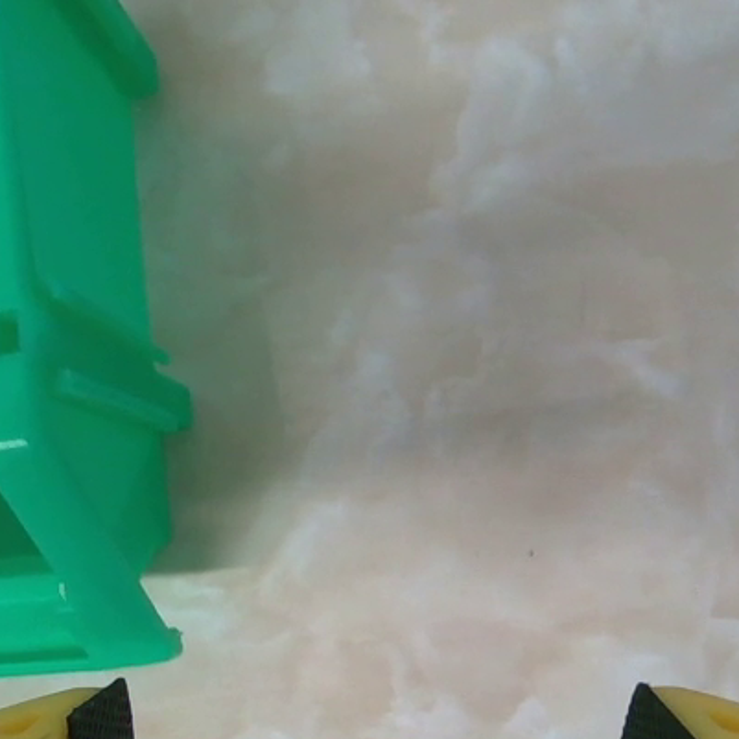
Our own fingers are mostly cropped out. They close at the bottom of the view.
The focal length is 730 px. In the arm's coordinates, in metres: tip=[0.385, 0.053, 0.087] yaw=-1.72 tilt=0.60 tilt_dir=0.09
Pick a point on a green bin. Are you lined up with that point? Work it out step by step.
Green bin: pixel (59, 424)
Where the gripper would land if lowered vertically: (424, 644)
Offset right in the image ≈ -0.051 m
Offset up in the image ≈ 0.042 m
Image right, in the arm's axes = (cos(yaw), sin(yaw)) = (cos(-1.72), sin(-1.72)) = (-0.149, -0.989)
Image up, in the arm's axes = (-sin(yaw), cos(yaw)) = (0.989, -0.149)
Move = offset right * image right + offset up * image up = -0.051 * (-0.149, -0.989) + 0.042 * (0.989, -0.149) = (0.049, 0.044) m
Goal = tip + move = (0.385, 0.053) + (0.049, 0.044) = (0.434, 0.097) m
Length of the move = sqrt(0.049^2 + 0.044^2) = 0.066 m
Lined up (within 0.02 m)? 0.066 >= 0.02, so no
